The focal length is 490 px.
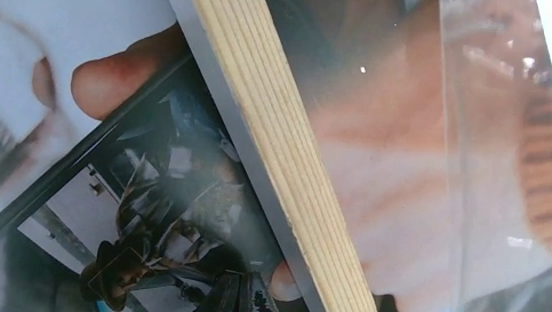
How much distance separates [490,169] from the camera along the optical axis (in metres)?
0.179

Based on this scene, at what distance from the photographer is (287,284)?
0.158m

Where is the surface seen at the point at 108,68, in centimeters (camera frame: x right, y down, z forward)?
(-4.1, -2.1, 12.1)

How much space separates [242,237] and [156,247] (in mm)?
26

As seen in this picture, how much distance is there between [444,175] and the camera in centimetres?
17.1

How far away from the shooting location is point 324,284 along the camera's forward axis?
0.136 metres

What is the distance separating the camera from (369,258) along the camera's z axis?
16.9 cm

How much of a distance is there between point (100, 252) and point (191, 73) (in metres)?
0.054

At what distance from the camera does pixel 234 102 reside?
0.388 feet

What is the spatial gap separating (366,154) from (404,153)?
0.014 metres

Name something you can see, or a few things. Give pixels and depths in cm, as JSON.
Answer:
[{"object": "wooden rail", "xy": [279, 138], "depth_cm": 12.3}]

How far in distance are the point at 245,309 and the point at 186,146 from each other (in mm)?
48

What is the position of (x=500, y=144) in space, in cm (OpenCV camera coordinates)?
(8.0, -0.4, 17.8)

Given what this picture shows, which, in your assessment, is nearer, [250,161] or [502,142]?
[250,161]

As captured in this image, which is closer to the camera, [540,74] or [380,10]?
[380,10]

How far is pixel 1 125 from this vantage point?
11.4 cm

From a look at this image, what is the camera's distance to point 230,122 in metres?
0.130

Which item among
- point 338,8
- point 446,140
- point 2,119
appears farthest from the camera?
point 446,140
